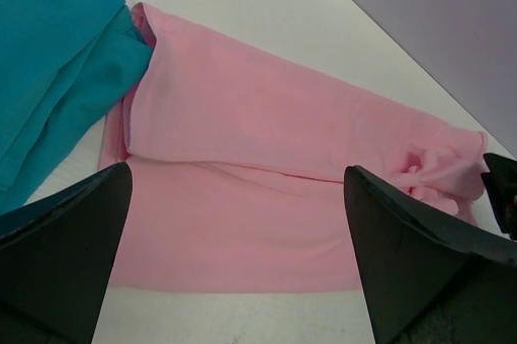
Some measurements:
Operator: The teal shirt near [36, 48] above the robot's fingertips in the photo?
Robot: yes
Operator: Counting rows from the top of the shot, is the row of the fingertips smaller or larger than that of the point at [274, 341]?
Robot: smaller
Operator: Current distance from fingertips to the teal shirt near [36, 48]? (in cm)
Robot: around 17.2 cm
